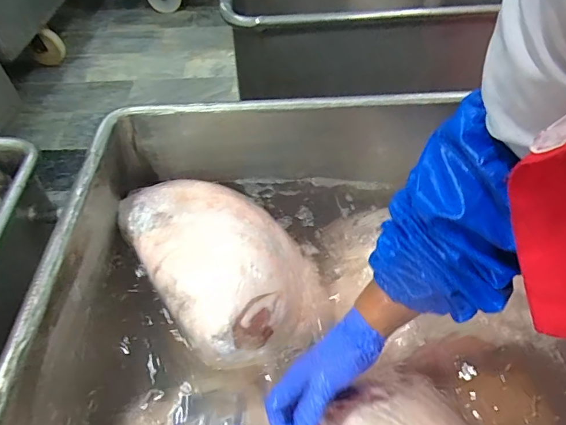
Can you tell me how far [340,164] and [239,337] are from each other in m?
0.32

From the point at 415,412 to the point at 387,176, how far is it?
0.38 metres

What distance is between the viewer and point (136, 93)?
6.379 ft

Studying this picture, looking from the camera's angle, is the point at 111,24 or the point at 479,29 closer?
the point at 479,29

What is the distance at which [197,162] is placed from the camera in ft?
2.25

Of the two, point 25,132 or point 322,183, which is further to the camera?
point 25,132

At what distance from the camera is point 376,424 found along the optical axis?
369 mm

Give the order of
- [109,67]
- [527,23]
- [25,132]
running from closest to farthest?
[527,23]
[25,132]
[109,67]

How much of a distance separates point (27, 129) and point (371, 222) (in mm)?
1664

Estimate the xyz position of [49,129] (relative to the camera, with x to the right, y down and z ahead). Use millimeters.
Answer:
(-969, -343, 1810)

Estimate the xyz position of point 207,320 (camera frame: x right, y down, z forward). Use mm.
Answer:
(-81, 116, 464)

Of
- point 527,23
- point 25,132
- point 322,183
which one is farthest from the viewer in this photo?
point 25,132

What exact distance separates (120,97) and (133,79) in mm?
141

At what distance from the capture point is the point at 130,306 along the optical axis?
0.54 metres

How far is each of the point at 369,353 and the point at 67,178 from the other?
1470 millimetres

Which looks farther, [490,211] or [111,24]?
[111,24]

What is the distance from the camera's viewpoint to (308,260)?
587 millimetres

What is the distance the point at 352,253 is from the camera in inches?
23.84

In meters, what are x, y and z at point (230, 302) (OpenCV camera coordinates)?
(-0.057, 0.098, 0.476)

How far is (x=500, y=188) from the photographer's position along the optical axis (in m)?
0.31

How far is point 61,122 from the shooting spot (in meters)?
1.83

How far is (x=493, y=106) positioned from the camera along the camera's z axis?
287 millimetres

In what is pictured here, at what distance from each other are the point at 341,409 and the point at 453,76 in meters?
0.72
